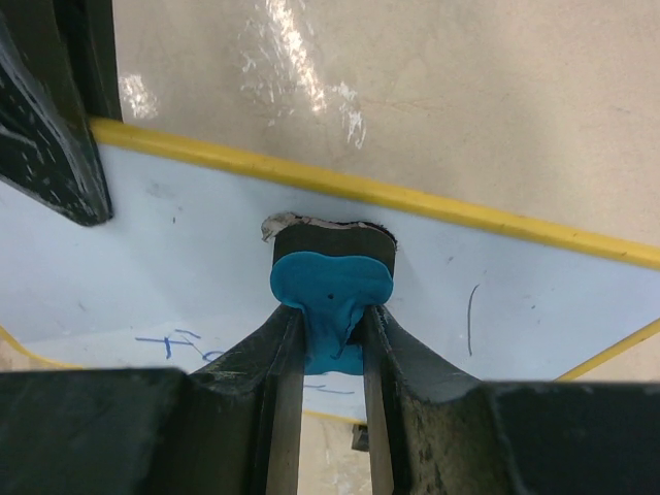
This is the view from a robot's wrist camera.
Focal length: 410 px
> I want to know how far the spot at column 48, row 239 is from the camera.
Around 6in
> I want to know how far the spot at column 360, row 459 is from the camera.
Around 12in
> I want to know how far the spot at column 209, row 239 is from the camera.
Around 6in
